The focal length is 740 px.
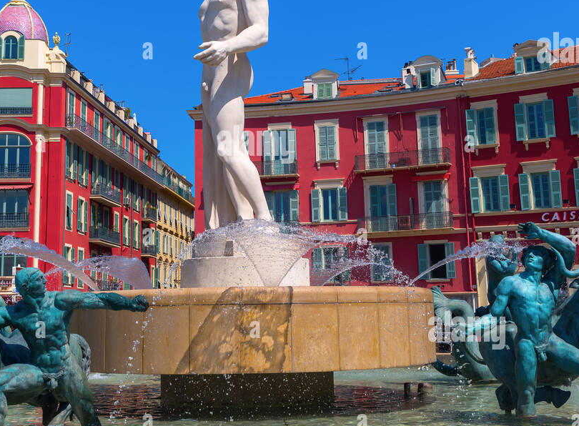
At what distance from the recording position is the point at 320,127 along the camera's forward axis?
39132mm

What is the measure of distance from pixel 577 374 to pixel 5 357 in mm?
4917

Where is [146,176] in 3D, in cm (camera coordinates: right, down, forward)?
(-1164, -293, 5946)

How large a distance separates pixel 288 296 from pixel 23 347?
2435 mm

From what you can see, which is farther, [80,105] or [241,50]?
[80,105]

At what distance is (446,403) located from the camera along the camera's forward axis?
8.66 metres

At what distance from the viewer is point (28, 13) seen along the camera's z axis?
145 ft

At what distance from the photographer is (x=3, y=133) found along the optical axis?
41.5m

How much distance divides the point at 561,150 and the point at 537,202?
2.68 m

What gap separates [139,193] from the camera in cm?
5993

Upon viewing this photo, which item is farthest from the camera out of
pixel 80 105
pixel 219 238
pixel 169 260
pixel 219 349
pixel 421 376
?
pixel 169 260

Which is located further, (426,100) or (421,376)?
(426,100)

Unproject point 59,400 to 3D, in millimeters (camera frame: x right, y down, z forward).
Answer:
(-1901, 1550, 6110)

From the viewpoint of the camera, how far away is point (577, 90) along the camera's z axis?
3488 cm

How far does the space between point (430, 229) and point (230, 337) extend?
101ft

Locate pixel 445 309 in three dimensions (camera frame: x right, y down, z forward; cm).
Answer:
(188, 116, 908)

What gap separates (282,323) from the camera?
7.05 meters

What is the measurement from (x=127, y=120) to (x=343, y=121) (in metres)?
25.7

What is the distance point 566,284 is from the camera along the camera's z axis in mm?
7447

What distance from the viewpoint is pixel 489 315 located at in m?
7.50

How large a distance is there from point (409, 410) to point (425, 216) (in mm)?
29676

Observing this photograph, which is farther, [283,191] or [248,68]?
[283,191]

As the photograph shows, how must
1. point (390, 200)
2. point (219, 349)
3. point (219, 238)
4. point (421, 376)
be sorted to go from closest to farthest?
point (219, 349), point (219, 238), point (421, 376), point (390, 200)
